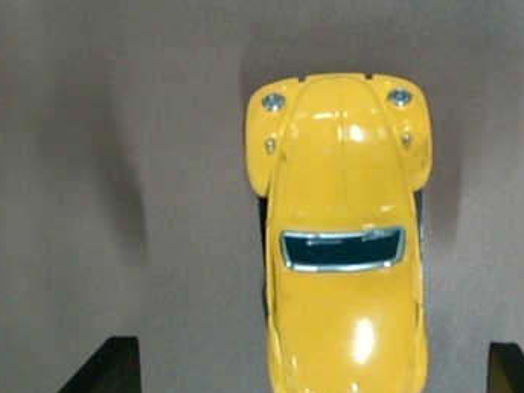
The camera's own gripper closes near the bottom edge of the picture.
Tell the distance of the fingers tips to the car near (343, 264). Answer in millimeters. roughly 44 millimeters
